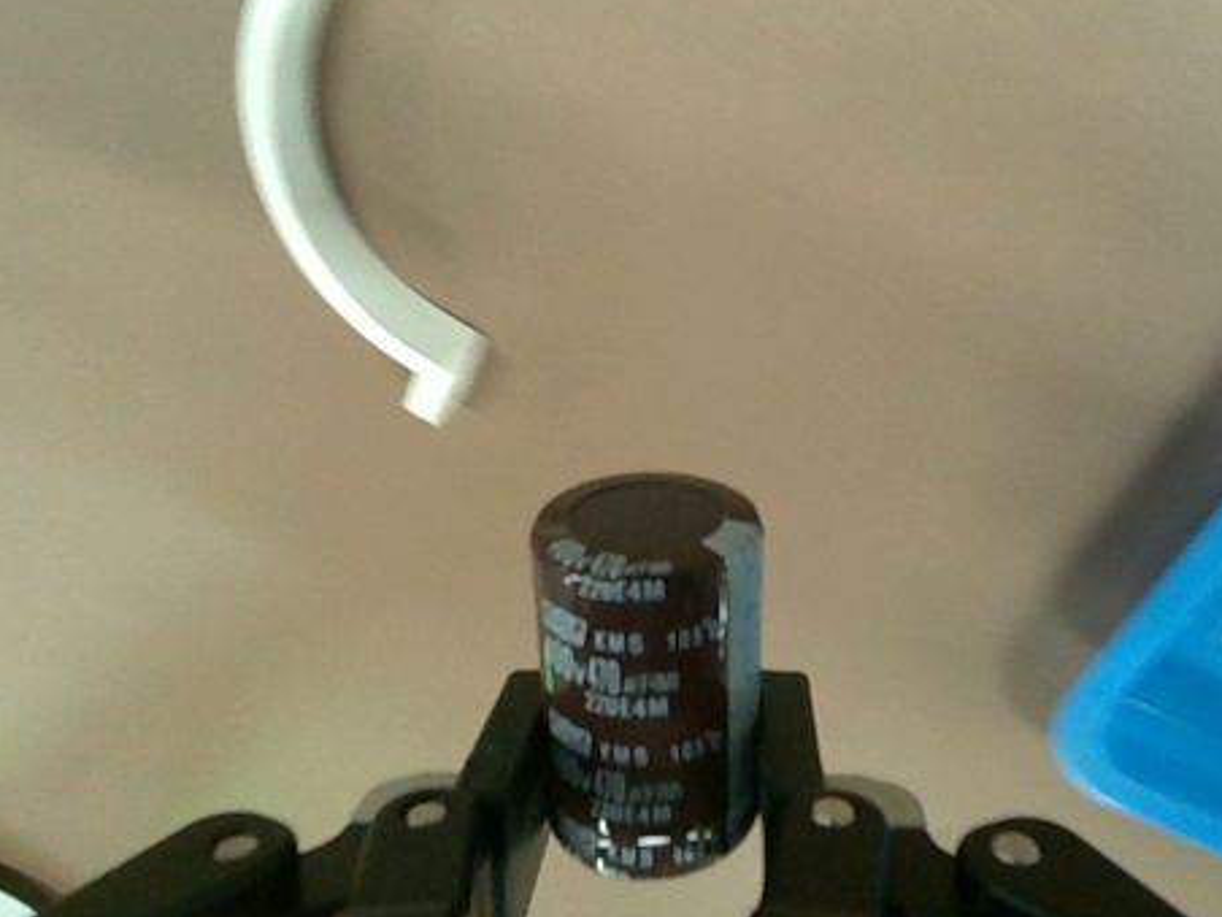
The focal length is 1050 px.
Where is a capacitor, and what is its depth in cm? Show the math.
Location: (647, 561)
Opposite edges: (646, 474), (646, 875)
Size in the image = 875 - 474 = 401 px
Actual size ~ 5.2 cm
Distance = focal length * actual size / size in the image = 1050 * 5.2 / 401 = 13.6 cm
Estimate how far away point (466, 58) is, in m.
0.311
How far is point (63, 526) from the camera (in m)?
0.412
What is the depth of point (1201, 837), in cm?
35.7
